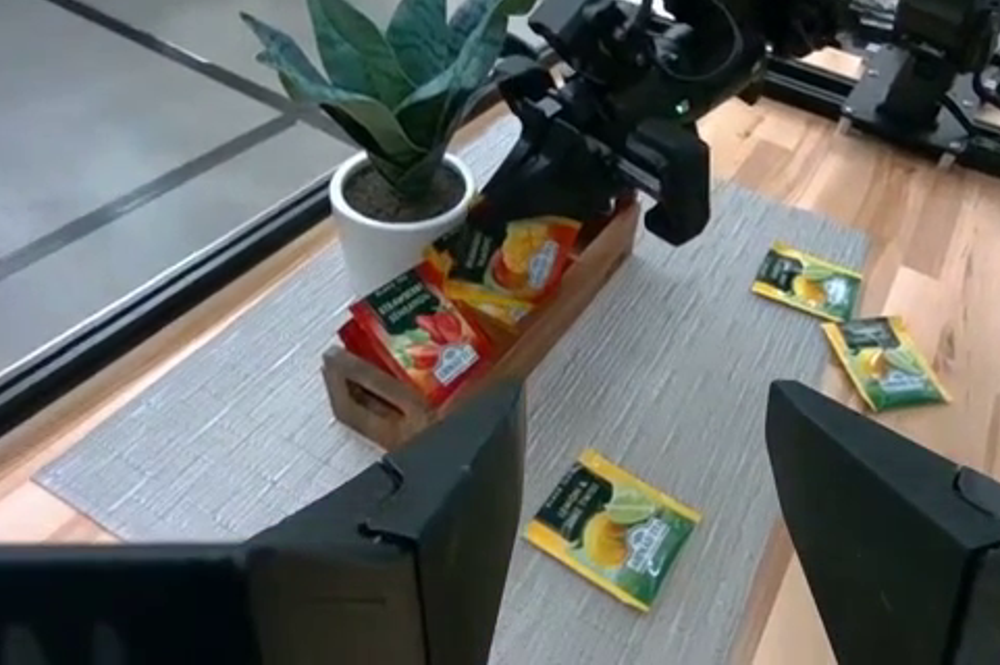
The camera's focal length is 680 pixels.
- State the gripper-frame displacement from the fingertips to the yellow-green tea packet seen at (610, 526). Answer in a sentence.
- Head 0.2 inches to the left, 7.3 inches down and 8.0 inches forward.
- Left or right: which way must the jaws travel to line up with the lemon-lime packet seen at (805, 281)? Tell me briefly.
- Confirmed: right.
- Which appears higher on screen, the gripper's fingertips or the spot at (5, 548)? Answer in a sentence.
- The gripper's fingertips are higher in the picture.
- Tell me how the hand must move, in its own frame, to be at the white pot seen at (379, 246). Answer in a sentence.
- In the gripper frame, the offset from the fingertips to the white pot seen at (379, 246) is 5.9 inches to the left, 2.4 inches down and 12.4 inches forward.
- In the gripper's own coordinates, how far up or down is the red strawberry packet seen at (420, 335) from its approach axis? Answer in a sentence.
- The up/down offset of the red strawberry packet seen at (420, 335) from the tool axis, in the tool frame, is 3.7 inches down.
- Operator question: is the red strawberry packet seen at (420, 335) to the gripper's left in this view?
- yes
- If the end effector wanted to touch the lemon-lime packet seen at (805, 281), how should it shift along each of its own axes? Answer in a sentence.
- Using the gripper's own axes, the move from the fingertips to the lemon-lime packet seen at (805, 281) is 5.9 inches to the right, 4.4 inches down and 15.9 inches forward.
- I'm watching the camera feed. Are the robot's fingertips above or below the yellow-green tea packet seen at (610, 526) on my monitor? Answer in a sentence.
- In the picture, the robot's fingertips are above the yellow-green tea packet seen at (610, 526).
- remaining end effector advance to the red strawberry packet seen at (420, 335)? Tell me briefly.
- Looks like 9.8 inches.
